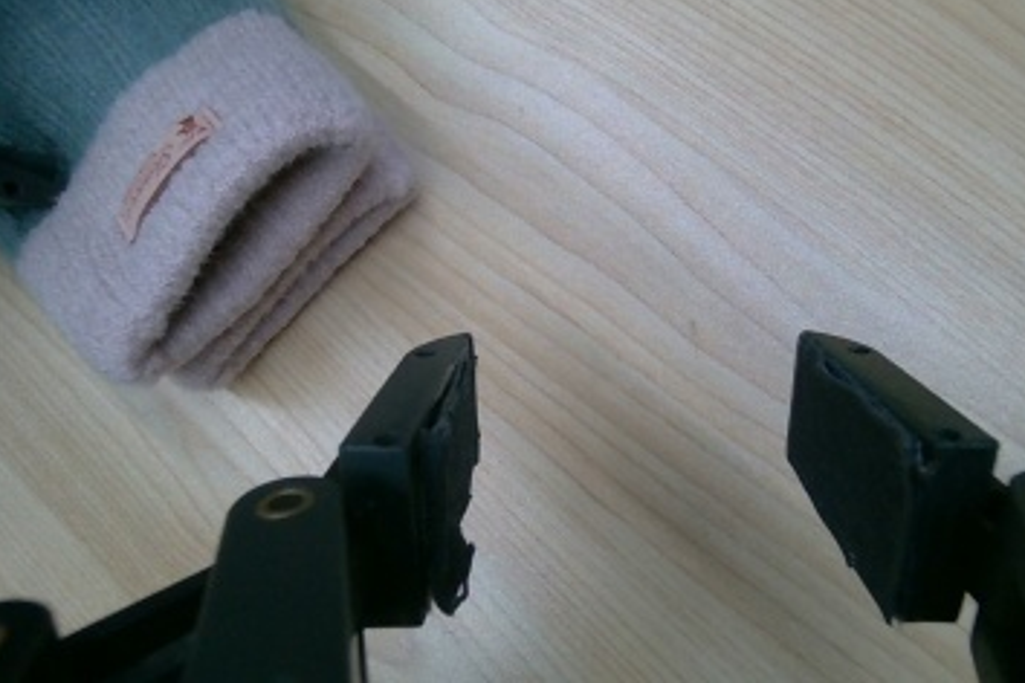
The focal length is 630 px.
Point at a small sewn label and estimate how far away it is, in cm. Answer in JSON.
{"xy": [195, 125], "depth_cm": 13.0}
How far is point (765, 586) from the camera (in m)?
0.14
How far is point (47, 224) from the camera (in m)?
0.14
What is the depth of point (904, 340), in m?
0.15
